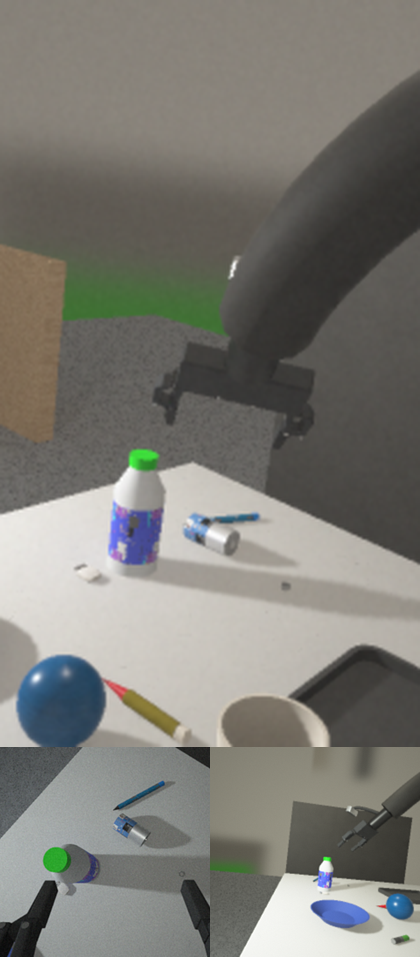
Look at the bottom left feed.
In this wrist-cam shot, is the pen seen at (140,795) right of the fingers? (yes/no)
Yes.
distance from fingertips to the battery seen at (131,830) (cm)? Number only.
17.2
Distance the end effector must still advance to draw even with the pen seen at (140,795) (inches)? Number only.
9.2
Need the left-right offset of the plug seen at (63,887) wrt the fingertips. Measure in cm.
left 9.8
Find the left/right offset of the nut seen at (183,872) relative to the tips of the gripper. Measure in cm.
right 11.5
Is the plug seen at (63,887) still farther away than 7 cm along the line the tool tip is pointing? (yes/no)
Yes.
